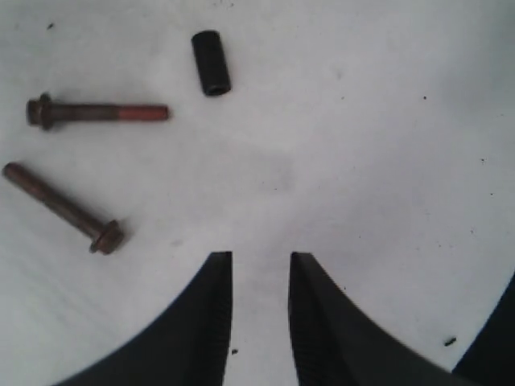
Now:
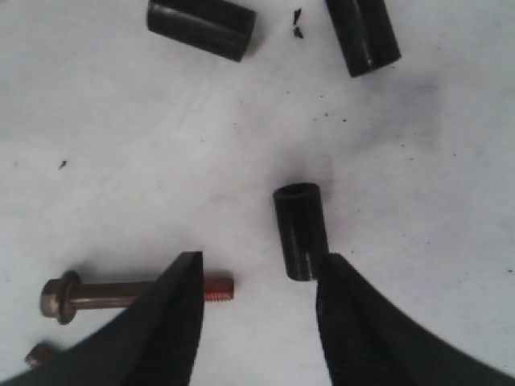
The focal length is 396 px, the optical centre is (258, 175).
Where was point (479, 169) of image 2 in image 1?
[342, 43]
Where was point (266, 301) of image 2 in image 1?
[224, 120]
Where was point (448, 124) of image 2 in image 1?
[323, 20]
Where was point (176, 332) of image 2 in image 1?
on the gripper
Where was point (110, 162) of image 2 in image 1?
[126, 30]
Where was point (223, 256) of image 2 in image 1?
[196, 90]
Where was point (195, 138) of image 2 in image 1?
[180, 20]
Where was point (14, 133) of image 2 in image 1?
[65, 10]
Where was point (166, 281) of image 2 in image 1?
on the gripper
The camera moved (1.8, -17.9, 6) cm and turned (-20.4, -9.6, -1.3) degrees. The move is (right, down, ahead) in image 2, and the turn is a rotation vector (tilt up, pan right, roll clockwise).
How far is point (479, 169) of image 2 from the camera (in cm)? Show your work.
In image 1: (342, 43)
Lens distortion: small
With the camera's turn undone = (342, 43) rotated by (20.4, 9.6, 1.3) degrees = (449, -156)
Parallax in y = -156 - 169 = -325 px
Pixels from centre = -156 - 175 = -331 px
Depth = (focal length × move down - pixels from centre × move ahead) / parallax = (396 × (-17.9) - (-331) × 6) / (-325) = (-7088.4 - (-1986)) / (-325) = -5102.4 / (-325) = 15.7 cm
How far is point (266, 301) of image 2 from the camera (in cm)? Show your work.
In image 1: (224, 120)
Lens distortion: small
With the camera's turn undone = (224, 120) rotated by (20.4, 9.6, 1.3) degrees = (294, -39)
Parallax in y = -39 - 301 = -340 px
Pixels from centre = -39 - 175 = -214 px
Depth = (focal length × move down - pixels from centre × move ahead) / parallax = (396 × (-17.9) - (-214) × 6) / (-340) = (-7088.4 - (-1284)) / (-340) = -5804.4 / (-340) = 17.1 cm
